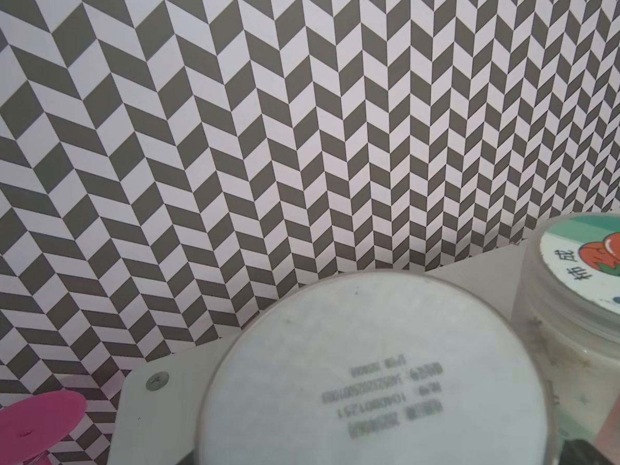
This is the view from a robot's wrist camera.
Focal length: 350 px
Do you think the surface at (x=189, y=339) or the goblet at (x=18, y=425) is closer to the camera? the goblet at (x=18, y=425)
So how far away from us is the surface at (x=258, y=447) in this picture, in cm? about 8.5 centimeters
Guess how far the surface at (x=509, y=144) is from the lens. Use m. about 0.429 meters
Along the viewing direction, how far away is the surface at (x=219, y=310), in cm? about 42.8 centimeters
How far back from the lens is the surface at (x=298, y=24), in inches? about 12.8 inches
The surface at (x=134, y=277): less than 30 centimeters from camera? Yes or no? no
